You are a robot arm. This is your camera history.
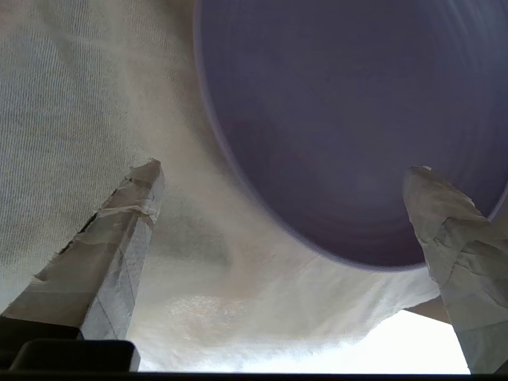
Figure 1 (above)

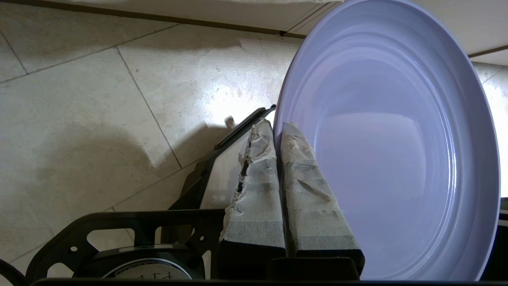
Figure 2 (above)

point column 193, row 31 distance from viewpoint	64.8 cm
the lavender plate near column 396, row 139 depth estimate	18.2 cm
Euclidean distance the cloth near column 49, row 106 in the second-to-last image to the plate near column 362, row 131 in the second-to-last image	14.4 cm
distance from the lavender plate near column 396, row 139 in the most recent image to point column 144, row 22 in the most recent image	62.1 cm
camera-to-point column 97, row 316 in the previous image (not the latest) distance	7.4 cm
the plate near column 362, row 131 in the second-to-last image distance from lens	18.3 cm
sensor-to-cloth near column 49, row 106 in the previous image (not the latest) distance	12.8 cm
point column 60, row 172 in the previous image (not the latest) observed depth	13.4 cm
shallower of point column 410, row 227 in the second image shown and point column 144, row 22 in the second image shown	point column 410, row 227 in the second image shown
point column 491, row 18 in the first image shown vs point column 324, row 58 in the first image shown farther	point column 491, row 18 in the first image shown
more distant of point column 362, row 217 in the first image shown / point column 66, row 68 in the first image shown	point column 362, row 217 in the first image shown
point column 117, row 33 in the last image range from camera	58.0 cm
